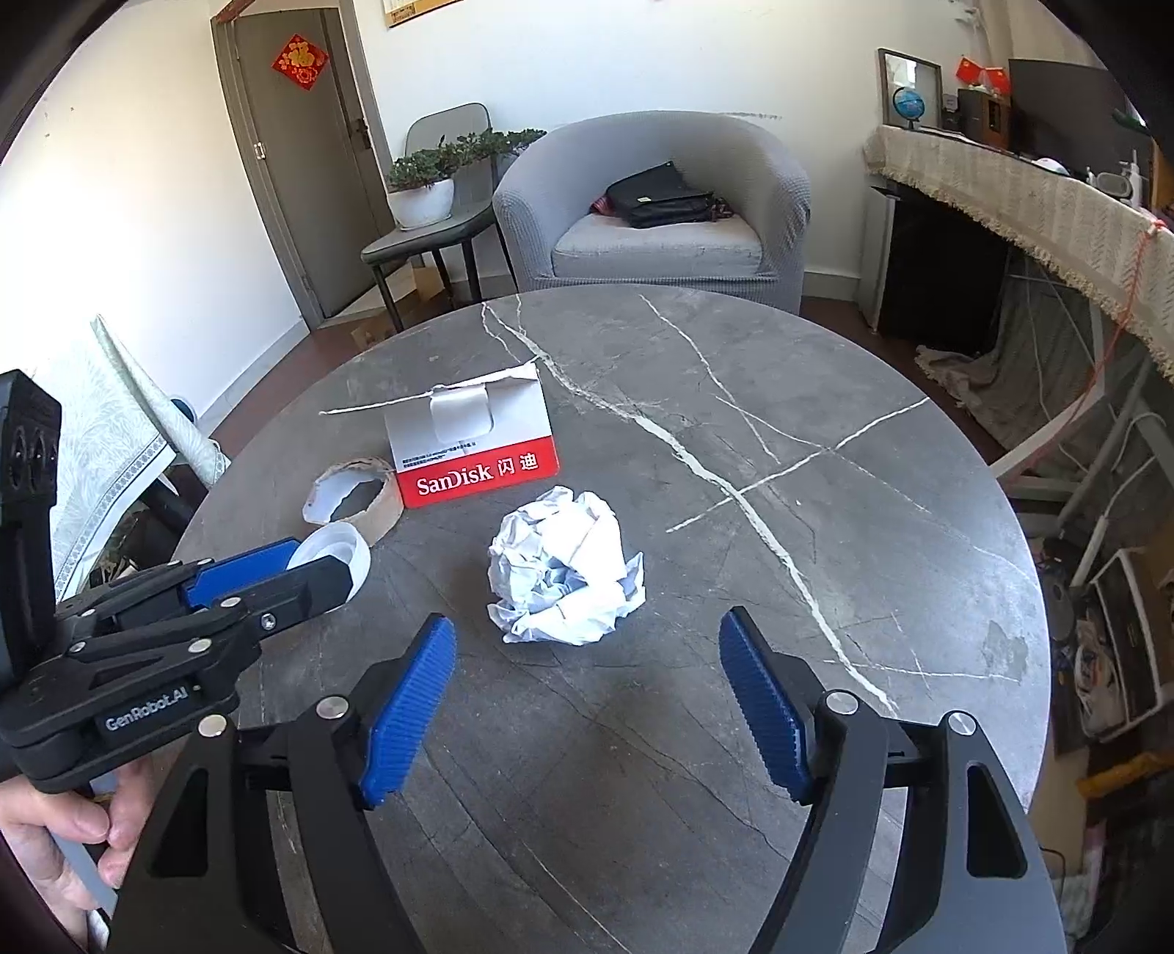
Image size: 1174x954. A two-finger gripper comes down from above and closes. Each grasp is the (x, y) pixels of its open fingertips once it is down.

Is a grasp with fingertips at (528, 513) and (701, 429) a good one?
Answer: No

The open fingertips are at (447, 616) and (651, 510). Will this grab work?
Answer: Yes

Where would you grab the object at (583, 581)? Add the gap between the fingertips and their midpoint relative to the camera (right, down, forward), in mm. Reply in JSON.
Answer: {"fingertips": [[467, 621], [670, 554]], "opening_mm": 72, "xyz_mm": [-6, 31, 148]}

